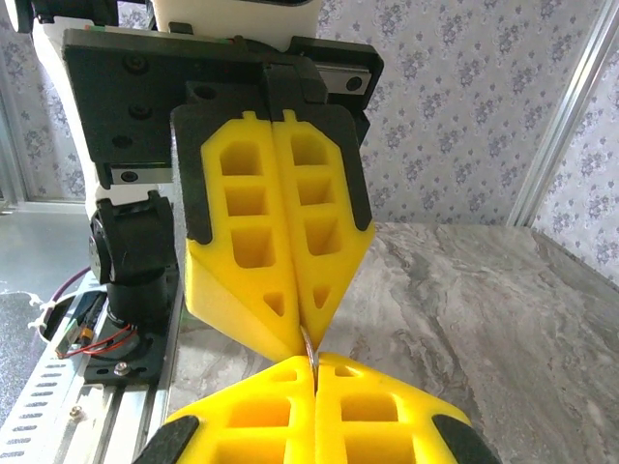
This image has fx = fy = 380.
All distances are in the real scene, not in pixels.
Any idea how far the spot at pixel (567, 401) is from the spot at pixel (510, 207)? about 0.55 m
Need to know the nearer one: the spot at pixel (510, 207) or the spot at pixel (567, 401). the spot at pixel (567, 401)
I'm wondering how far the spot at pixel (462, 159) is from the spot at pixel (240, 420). about 0.81 m
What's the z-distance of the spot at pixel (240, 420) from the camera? about 0.07 m
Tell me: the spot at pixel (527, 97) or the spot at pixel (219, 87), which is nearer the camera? the spot at pixel (219, 87)
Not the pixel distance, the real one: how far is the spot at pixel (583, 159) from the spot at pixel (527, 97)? about 0.17 m
